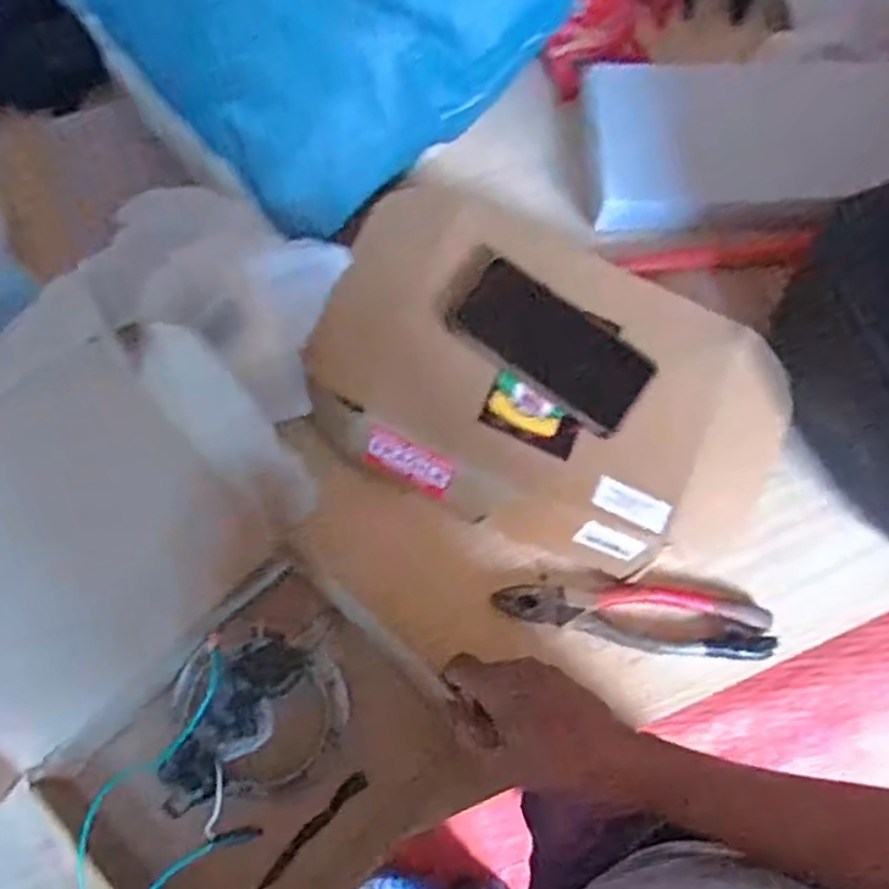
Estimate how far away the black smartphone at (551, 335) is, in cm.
63.6
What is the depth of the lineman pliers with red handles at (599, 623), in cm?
67.2
